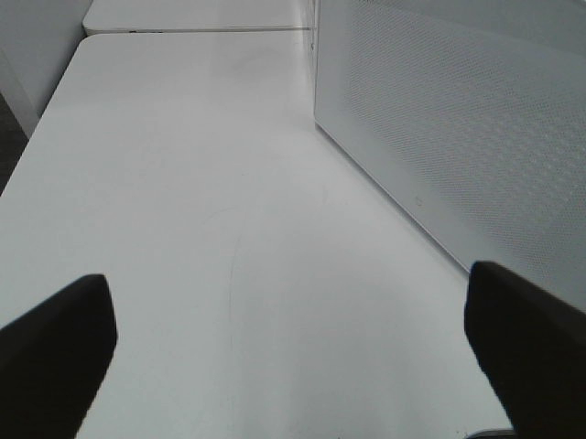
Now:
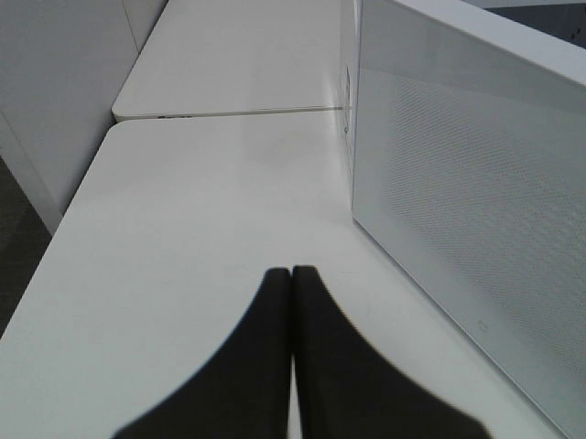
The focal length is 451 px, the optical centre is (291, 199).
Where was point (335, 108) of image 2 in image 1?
[303, 28]
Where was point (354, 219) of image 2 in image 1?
[316, 123]
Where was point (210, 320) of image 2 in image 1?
[183, 206]
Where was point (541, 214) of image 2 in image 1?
[464, 89]
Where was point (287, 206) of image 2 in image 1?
[254, 114]
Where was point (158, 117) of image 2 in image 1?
[130, 31]
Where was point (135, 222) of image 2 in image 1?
[111, 125]
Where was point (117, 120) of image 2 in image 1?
[88, 33]
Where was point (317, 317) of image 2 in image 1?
on the gripper
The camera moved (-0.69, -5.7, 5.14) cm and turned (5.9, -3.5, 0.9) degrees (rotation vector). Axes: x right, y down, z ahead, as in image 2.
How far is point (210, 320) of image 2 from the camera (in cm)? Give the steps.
In image 1: (183, 206)
Lens distortion: small
Corrected for the turn = (183, 206) rotated by (-5.9, 3.5, -0.9) degrees = (212, 254)
Shift in y = 254 - 320 = -66 px
Pixels from centre = 254 - 199 = 55 px
Depth = (focal length · move down - pixels from centre · move ahead) / shift = (451 · (-5.7) - 55 · 5.14) / (-66) = (-2570.7 - 282.7) / (-66) = -2853.4 / (-66) = 43.2 cm
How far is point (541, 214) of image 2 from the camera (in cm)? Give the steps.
In image 1: (464, 89)
Lens distortion: small
Corrected for the turn = (464, 89) rotated by (-5.9, 3.5, -0.9) degrees = (491, 132)
Shift in y = 132 - 214 = -82 px
Pixels from centre = 132 - 199 = -67 px
Depth = (focal length · move down - pixels from centre · move ahead) / shift = (451 · (-5.7) - (-67) · 5.14) / (-82) = (-2570.7 - (-344.38)) / (-82) = -2226.32 / (-82) = 27.2 cm
